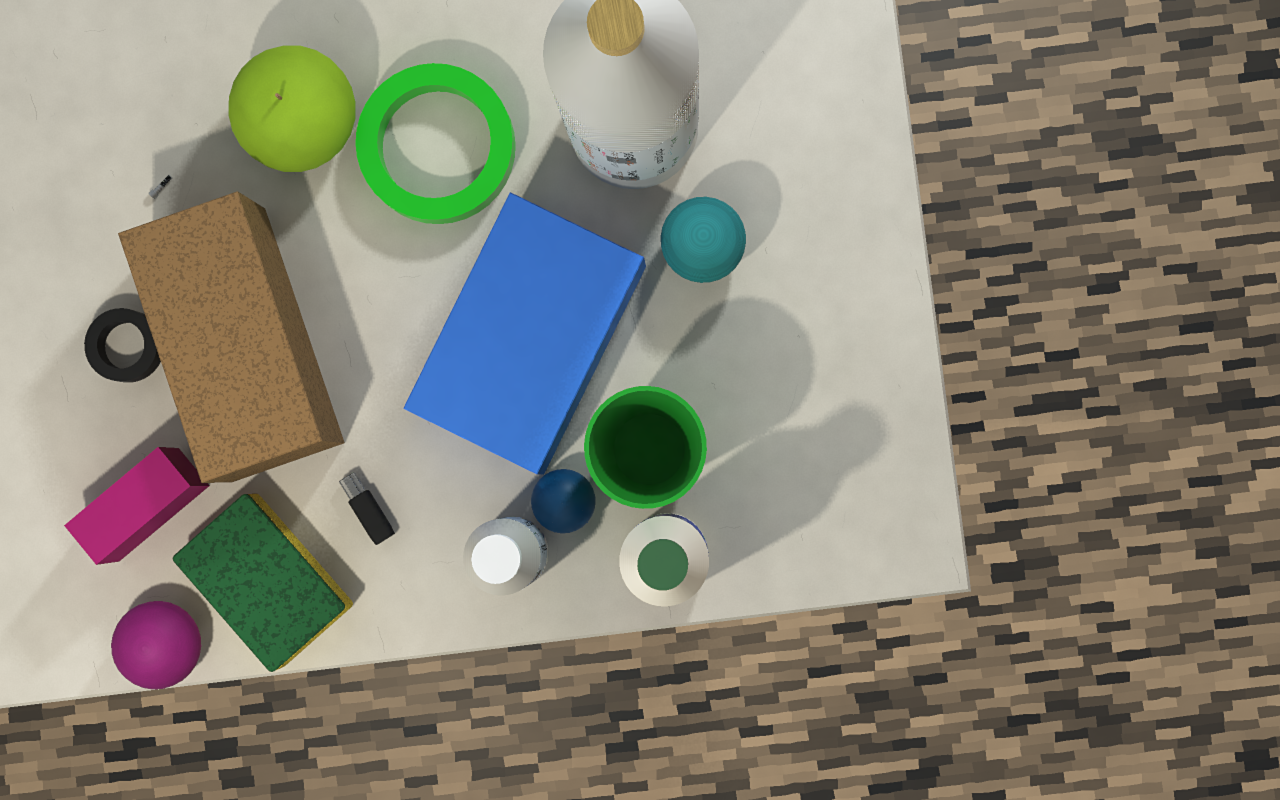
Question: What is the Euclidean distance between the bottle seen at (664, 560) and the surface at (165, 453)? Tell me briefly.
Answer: approx 1.2 feet

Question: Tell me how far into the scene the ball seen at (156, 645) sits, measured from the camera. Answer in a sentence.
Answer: The camera is 4.3 feet from the ball seen at (156, 645).

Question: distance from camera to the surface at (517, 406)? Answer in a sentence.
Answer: That's 4.3 feet.

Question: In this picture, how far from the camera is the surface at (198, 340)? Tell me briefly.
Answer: 4.2 feet.

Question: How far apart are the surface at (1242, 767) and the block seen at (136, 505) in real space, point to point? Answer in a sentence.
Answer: My estimate is 3.7 feet.

